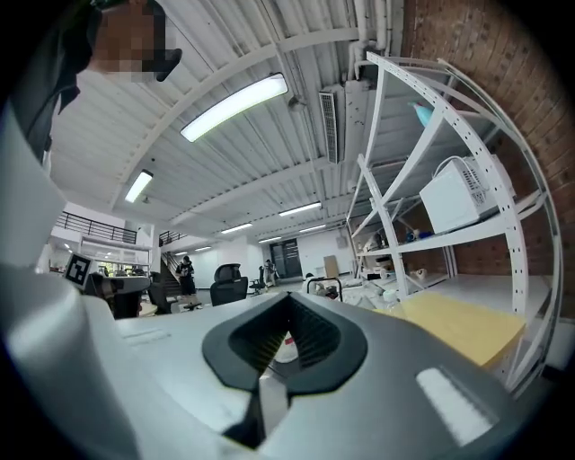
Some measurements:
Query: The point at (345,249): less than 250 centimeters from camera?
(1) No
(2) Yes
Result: 1
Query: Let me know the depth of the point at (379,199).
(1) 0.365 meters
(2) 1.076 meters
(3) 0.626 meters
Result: 2
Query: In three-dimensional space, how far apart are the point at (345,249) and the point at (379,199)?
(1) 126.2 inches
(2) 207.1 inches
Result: 2
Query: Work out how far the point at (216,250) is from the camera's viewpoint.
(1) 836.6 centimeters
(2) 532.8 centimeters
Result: 2
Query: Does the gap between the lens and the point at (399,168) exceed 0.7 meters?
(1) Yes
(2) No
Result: 1
